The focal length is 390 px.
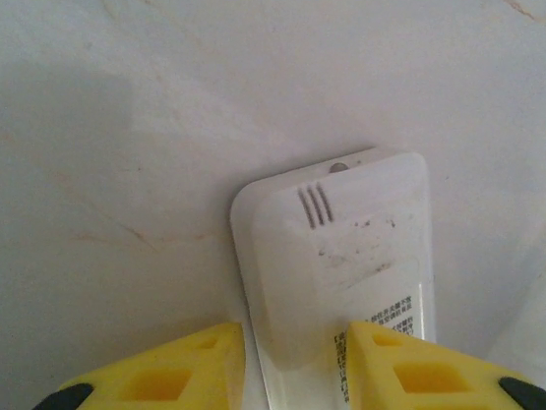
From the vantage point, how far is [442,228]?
0.428 ft

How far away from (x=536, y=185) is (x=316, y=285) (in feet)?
0.406

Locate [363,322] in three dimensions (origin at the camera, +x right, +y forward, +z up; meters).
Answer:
(0.021, 0.087, -0.027)

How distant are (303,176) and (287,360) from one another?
0.042 m

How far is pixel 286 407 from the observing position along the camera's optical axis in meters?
0.094

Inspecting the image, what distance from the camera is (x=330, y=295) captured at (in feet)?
0.291

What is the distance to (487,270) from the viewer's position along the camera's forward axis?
148 millimetres

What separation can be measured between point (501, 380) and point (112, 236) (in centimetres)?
7.6

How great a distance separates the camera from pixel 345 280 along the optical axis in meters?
0.090

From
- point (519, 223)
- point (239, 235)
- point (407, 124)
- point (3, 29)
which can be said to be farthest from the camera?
point (519, 223)

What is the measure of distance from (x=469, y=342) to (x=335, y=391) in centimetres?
8.4

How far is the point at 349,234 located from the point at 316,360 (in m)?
0.031

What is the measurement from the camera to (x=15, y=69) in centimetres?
6.8

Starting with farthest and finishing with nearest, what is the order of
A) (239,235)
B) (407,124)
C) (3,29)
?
(407,124) → (239,235) → (3,29)

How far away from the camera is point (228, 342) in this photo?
8.0cm

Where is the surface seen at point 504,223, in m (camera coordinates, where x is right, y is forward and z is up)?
(0.091, 0.148, -0.007)

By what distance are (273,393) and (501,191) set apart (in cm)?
11.1

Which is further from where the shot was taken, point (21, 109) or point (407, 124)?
point (407, 124)

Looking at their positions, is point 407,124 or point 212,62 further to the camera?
point 407,124

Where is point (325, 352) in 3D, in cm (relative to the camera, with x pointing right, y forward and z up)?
(1.2, 9.1, -3.5)

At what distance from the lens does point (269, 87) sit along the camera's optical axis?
91mm

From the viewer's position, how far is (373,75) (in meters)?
0.105
